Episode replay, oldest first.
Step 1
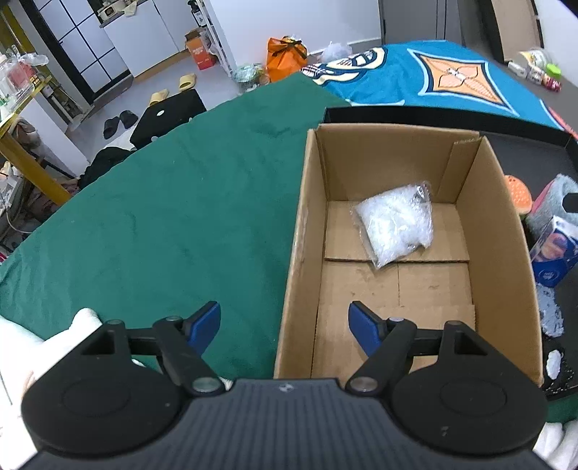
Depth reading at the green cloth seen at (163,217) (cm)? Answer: 34.8 centimetres
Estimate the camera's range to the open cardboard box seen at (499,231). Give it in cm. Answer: 14.8 centimetres
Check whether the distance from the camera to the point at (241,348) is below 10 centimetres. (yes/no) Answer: no
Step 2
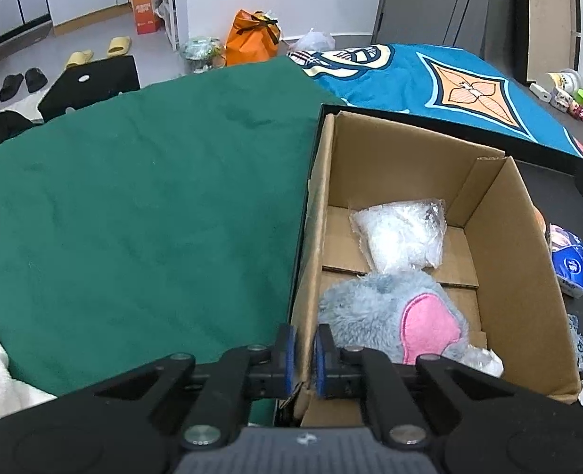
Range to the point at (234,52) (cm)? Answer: 116.6 centimetres
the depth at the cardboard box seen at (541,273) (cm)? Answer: 18.2 centimetres
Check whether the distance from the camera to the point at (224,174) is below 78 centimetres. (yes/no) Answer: yes
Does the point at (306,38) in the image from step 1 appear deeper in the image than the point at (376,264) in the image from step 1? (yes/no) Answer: yes
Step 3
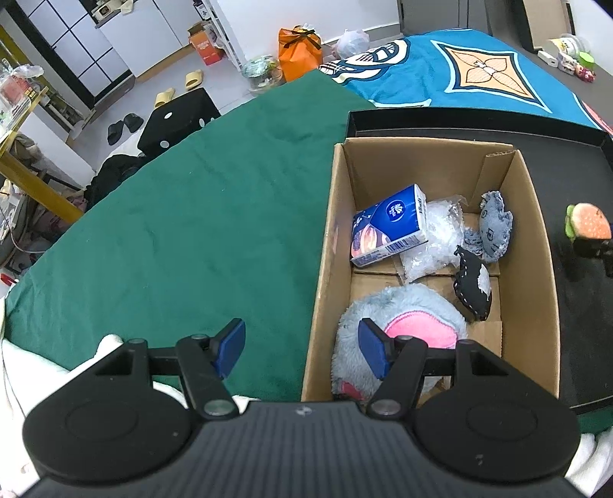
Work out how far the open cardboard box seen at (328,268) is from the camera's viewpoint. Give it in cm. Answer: 17.3 centimetres
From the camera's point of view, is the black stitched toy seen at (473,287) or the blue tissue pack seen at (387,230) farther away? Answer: the blue tissue pack
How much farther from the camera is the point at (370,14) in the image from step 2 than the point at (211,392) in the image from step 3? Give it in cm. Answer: 137.2 centimetres
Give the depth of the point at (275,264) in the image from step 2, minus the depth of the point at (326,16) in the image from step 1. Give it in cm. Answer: -74.9 centimetres
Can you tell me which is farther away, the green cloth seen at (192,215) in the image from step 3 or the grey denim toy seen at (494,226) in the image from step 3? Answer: the green cloth
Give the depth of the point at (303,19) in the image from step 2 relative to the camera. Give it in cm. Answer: 133.1 centimetres
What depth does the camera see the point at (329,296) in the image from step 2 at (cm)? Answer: 19.3 centimetres
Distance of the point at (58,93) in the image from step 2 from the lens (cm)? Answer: 84.0 centimetres
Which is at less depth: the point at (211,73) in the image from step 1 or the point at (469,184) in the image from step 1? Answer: the point at (469,184) in the image from step 1
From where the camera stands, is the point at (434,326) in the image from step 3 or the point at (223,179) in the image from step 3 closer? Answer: the point at (434,326) in the image from step 3
